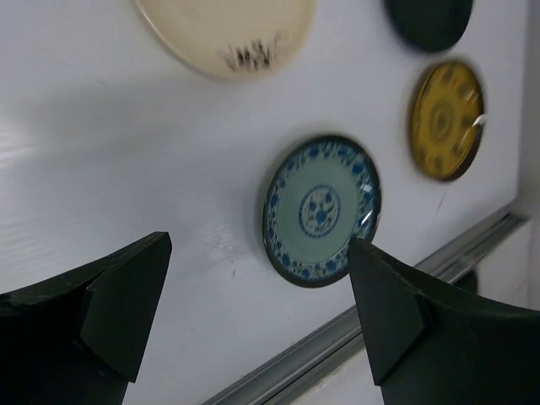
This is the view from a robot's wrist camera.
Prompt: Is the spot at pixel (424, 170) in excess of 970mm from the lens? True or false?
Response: false

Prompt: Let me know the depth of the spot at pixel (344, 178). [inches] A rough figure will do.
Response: approximately 14in

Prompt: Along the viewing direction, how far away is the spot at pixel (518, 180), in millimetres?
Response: approximately 588mm

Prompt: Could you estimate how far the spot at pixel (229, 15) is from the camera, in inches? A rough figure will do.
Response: approximately 10in

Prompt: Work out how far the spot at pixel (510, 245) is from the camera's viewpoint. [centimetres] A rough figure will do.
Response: approximately 59cm

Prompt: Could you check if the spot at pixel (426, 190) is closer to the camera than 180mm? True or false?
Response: false

